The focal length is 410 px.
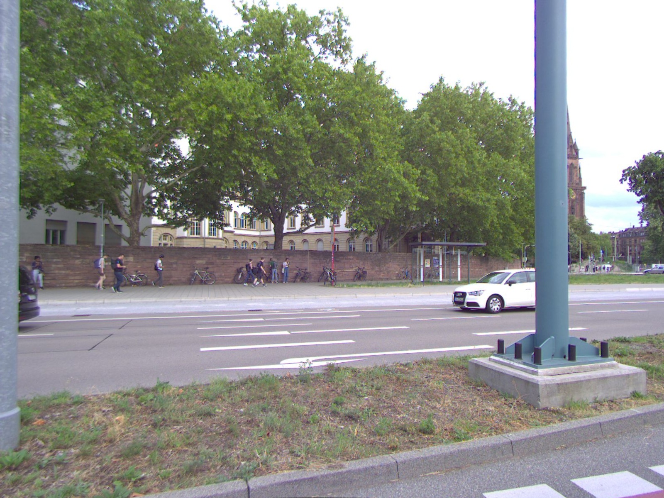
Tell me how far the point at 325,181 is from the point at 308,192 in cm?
131

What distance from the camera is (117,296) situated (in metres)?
16.7

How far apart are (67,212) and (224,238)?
1262 inches

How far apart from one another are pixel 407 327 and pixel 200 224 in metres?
47.7

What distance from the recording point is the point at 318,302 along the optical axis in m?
16.3

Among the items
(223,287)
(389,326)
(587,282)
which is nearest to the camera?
(389,326)

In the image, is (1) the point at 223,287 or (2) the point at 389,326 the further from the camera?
(1) the point at 223,287

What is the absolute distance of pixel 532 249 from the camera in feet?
15.3

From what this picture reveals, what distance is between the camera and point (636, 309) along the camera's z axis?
43.4 feet

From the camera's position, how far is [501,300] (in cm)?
1354

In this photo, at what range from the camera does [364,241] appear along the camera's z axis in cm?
5961

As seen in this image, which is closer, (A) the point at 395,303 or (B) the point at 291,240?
(A) the point at 395,303

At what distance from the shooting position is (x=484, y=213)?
3374 centimetres

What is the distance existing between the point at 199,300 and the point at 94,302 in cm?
397

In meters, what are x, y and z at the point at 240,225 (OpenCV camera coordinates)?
(-15.36, -3.79, 68.21)

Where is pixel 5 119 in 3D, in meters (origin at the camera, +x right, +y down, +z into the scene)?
(-2.40, -0.91, 2.94)

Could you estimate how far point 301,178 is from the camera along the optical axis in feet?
79.5

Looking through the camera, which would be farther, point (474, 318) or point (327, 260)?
point (327, 260)

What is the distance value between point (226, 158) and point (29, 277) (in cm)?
1226

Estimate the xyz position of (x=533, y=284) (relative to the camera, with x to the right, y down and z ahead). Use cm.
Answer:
(227, 38, 465)

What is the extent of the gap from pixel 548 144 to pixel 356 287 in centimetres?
1690

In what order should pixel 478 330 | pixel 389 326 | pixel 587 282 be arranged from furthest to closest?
pixel 587 282 → pixel 389 326 → pixel 478 330

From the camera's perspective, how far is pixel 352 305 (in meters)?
15.7
